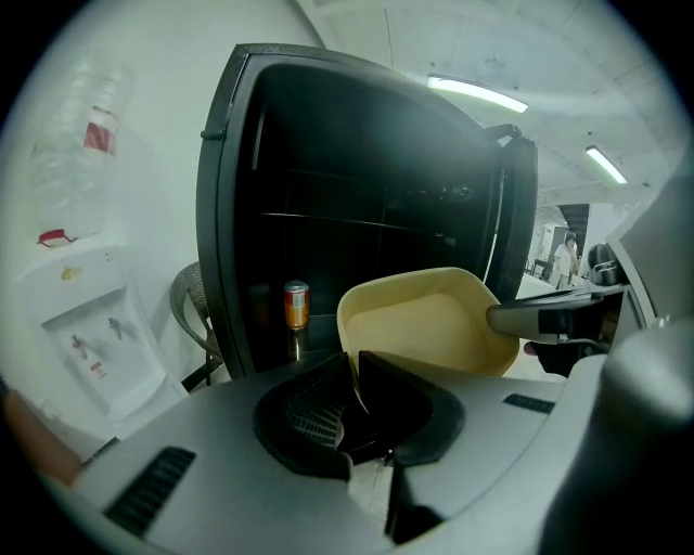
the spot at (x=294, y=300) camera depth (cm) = 36.4
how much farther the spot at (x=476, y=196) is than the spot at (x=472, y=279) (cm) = 4.6
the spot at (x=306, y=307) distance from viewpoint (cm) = 39.0
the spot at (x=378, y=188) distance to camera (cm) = 41.7
